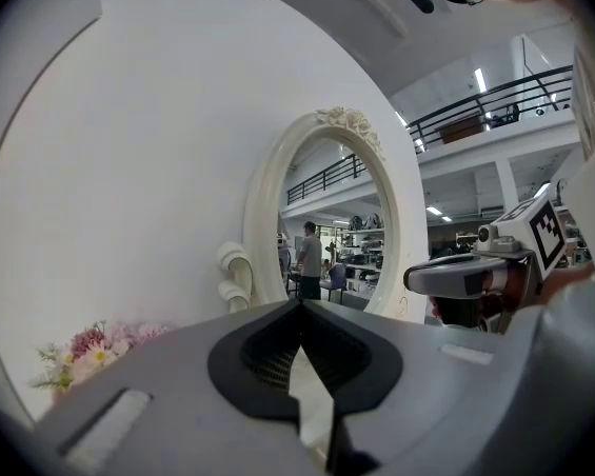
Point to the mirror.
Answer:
(331, 236)

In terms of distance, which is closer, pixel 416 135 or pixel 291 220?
pixel 291 220

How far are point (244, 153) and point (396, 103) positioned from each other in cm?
449.3

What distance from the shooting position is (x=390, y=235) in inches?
20.49

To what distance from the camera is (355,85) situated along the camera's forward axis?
478 mm

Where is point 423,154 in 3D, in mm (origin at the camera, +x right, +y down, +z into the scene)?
(2060, -1340, 1977)

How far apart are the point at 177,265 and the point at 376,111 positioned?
88.2 centimetres

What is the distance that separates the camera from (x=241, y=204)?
254mm

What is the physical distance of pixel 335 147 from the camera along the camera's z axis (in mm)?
395

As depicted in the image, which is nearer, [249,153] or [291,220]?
[249,153]

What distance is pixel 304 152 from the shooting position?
0.322m

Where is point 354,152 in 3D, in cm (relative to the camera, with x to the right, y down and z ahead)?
(17.1, -25.7, 42.4)

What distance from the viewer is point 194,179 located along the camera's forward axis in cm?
21.8

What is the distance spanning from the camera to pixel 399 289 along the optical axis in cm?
51.2

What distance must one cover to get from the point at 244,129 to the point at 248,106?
0.060m

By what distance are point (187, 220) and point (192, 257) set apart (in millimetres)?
56

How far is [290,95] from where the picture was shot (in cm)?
30.8
